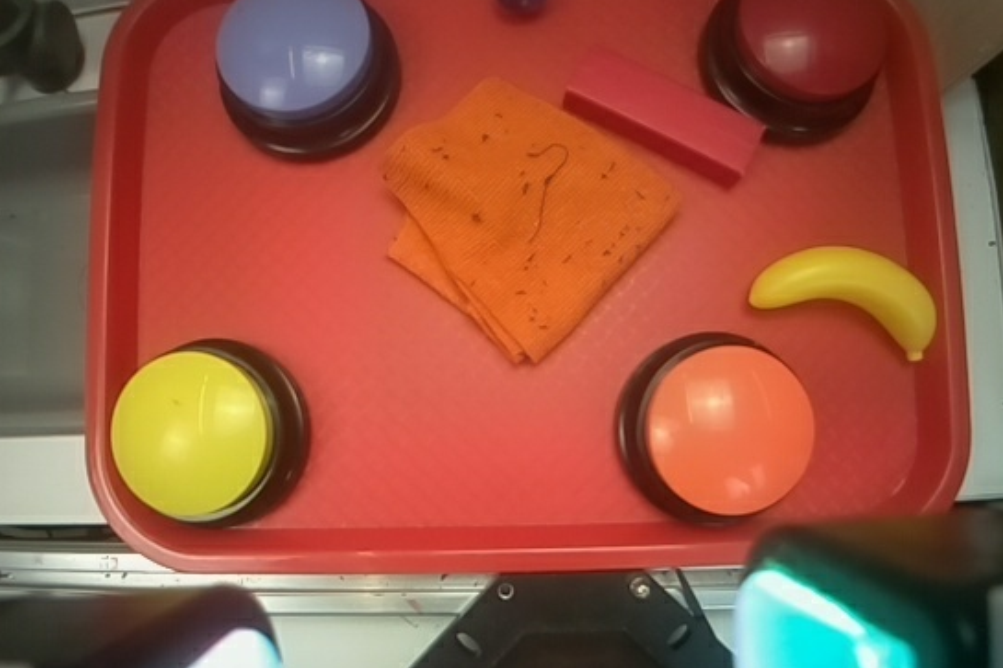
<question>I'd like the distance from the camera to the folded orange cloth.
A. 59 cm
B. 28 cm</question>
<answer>B. 28 cm</answer>
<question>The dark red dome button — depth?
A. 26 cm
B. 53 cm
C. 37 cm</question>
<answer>A. 26 cm</answer>
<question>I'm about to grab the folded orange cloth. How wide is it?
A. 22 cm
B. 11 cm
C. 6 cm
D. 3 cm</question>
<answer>B. 11 cm</answer>
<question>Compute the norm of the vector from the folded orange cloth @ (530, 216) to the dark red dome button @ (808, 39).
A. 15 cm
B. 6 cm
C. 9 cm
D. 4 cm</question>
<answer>A. 15 cm</answer>
